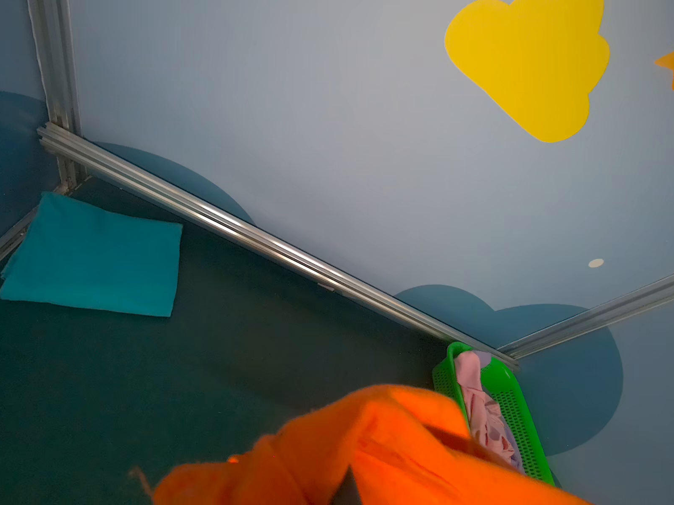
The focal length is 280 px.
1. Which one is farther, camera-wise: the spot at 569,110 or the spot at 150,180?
spot at 150,180
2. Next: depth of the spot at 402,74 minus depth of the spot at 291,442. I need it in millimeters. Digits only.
332
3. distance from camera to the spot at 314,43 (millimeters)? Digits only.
393
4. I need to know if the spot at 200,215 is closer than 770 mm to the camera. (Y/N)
Y
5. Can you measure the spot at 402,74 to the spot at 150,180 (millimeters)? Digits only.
474
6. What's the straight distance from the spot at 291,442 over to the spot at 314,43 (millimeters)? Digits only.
448
